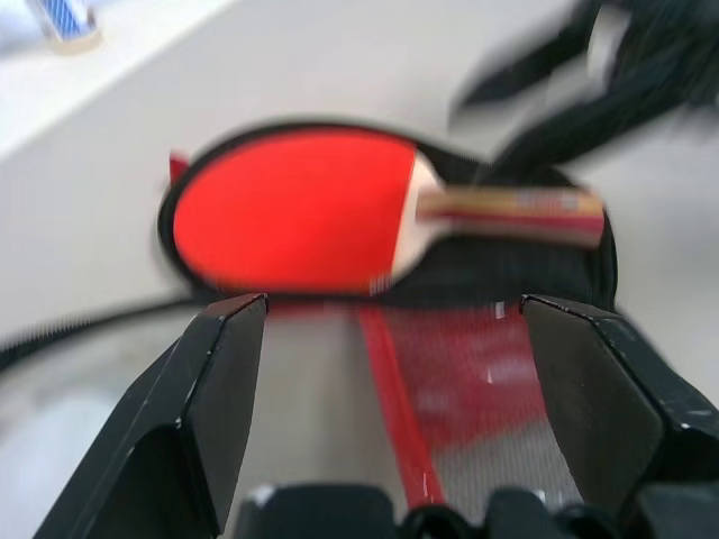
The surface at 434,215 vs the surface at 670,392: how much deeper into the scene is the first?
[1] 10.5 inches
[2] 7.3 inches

2

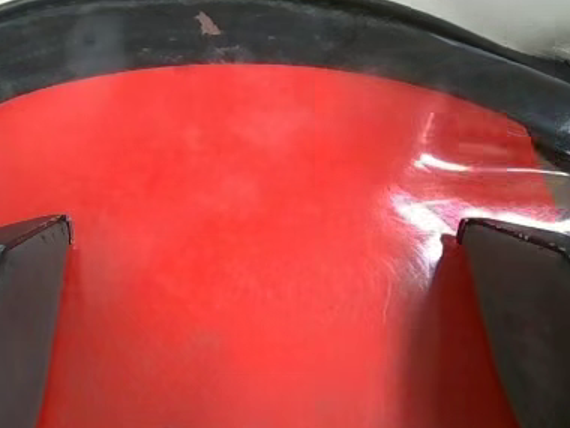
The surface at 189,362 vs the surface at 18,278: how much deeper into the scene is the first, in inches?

0.9 inches.

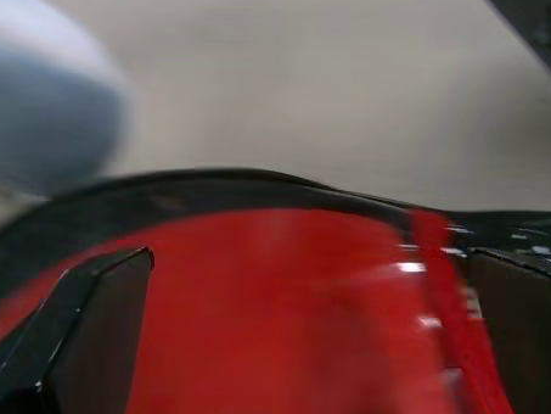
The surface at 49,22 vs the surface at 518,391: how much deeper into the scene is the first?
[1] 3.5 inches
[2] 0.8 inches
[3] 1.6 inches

1

